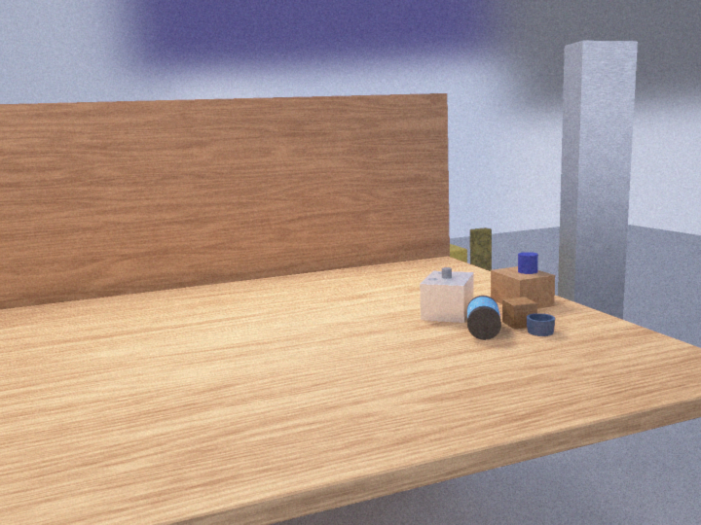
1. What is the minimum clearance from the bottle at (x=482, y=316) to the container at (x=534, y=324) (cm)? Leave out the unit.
4.5
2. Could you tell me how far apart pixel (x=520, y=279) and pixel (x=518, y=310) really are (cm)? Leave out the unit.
11.3
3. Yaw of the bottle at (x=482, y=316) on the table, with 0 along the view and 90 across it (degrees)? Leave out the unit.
12
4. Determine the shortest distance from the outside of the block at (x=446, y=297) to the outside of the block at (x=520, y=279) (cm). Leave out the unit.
5.8
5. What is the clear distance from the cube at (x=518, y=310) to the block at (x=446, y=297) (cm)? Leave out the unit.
6.7
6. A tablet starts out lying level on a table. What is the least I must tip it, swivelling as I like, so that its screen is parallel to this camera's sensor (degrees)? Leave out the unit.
78
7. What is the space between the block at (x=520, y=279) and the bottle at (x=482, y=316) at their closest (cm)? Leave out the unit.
7.2
